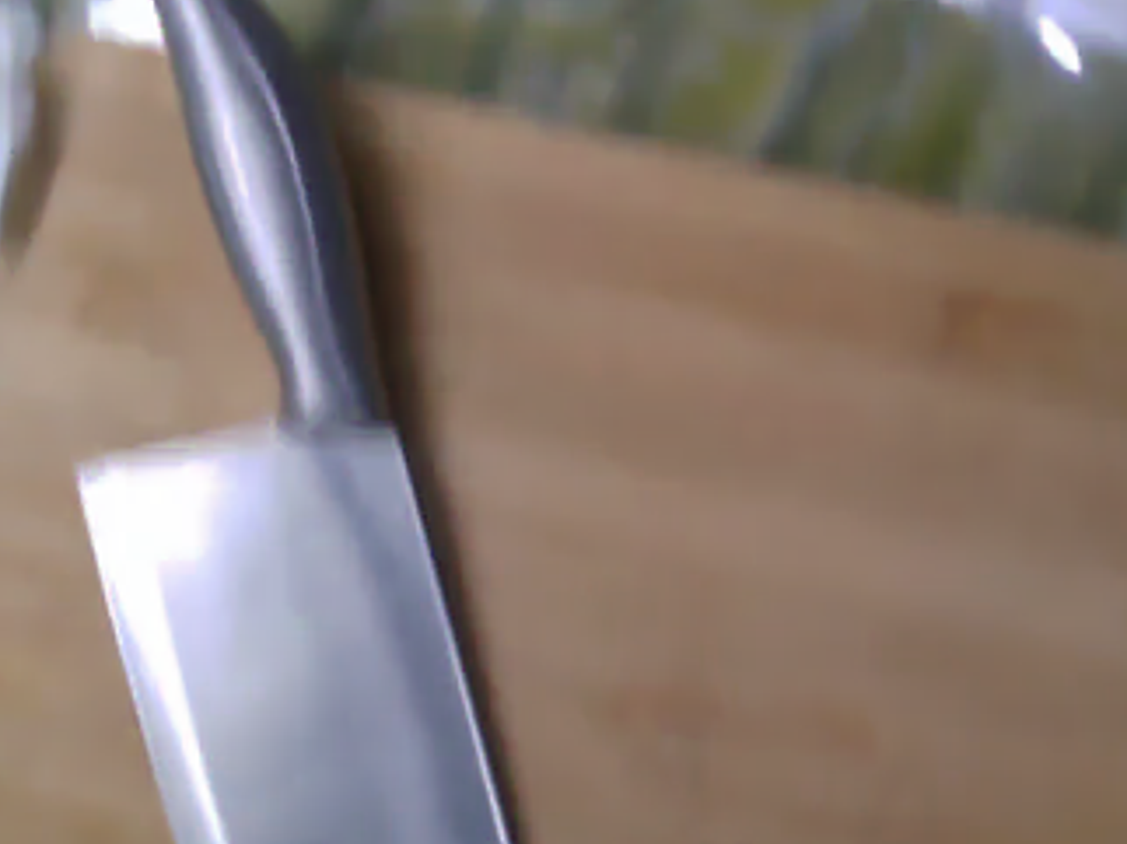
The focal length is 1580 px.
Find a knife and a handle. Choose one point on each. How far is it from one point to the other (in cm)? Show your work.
Knife: at (257, 527), depth: about 38.3 cm
Handle: at (264, 148), depth: about 36.5 cm
Difference across the image: about 8.8 cm
Depth difference = 38.3 - 36.5 = 1.8 cm
Distance = sqrt(difference across the image^2 + depth difference^2) = sqrt(8.8^2 + 1.8^2) = 9.0 cm
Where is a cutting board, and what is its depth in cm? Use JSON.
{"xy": [887, 464], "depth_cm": 37.4}
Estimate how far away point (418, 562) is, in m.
0.382
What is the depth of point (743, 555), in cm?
37.8
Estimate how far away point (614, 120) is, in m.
0.395
